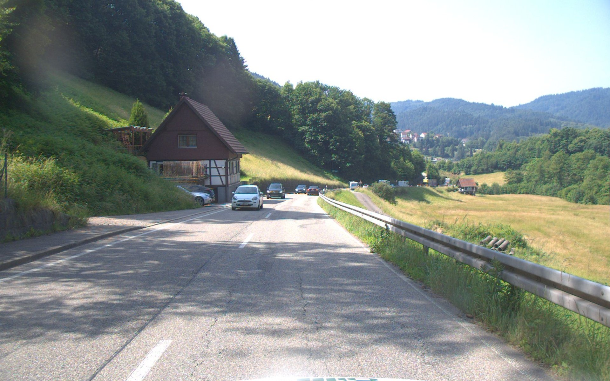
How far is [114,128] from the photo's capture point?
153ft

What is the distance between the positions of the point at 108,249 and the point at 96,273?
136 inches

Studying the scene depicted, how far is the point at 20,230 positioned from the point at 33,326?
827 centimetres

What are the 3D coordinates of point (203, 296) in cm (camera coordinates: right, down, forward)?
(-149, 146, 719)

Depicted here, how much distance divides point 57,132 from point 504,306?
29.2 metres

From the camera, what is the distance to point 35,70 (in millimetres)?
32301

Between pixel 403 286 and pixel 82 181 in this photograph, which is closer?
pixel 403 286

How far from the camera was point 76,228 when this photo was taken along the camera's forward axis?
15756 mm

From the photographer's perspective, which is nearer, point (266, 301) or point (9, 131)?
point (266, 301)

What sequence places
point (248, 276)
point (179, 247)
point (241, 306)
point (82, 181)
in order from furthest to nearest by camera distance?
point (82, 181) > point (179, 247) > point (248, 276) > point (241, 306)

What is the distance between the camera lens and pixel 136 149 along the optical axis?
160 ft

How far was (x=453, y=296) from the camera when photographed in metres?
7.10

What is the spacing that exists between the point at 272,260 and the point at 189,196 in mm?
23468

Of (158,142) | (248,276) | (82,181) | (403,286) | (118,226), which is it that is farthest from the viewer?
(158,142)

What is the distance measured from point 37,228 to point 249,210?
17.4 metres

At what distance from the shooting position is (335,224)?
21026mm

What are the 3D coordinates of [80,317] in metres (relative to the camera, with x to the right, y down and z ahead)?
(-2.69, 1.46, 6.00)

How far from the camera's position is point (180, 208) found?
2990 cm

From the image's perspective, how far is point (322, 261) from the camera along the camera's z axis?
10.7m

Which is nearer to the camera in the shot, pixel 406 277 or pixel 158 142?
pixel 406 277

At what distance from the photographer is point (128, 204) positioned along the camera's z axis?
24872 millimetres

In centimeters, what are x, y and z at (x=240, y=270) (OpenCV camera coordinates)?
(-127, 145, 944)

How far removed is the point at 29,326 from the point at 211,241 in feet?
28.0
